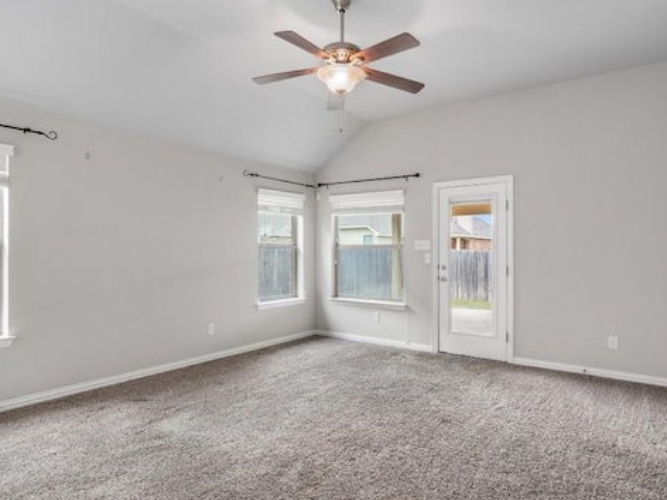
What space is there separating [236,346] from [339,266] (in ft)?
6.14

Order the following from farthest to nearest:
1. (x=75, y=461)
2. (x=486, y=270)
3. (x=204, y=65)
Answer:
(x=486, y=270) > (x=204, y=65) > (x=75, y=461)

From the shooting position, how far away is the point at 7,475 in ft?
8.21

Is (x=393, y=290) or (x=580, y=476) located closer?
(x=580, y=476)

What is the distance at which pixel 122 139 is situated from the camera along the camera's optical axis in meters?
4.33

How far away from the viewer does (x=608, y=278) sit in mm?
4258

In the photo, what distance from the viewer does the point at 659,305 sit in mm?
3999

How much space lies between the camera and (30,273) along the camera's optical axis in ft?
12.1

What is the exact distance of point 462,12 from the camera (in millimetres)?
3264

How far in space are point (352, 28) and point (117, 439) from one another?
3.48 metres

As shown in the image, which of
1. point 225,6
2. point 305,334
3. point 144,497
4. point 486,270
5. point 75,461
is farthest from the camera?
point 305,334

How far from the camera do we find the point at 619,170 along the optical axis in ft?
13.9

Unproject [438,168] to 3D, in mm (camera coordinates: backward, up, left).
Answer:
(-5372, 984, -1288)

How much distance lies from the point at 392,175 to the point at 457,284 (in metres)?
1.64

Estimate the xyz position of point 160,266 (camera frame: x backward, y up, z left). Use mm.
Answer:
(-4618, -175, 1797)

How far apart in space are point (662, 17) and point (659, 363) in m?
2.94

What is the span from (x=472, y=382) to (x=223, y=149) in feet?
12.2

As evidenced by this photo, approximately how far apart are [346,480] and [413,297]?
3.40 m

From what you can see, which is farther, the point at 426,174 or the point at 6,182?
the point at 426,174

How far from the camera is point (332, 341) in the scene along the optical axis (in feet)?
19.8

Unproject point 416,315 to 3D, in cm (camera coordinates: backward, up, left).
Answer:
(-555, -84, -106)

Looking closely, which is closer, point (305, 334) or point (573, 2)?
point (573, 2)

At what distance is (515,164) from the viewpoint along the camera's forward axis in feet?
15.8
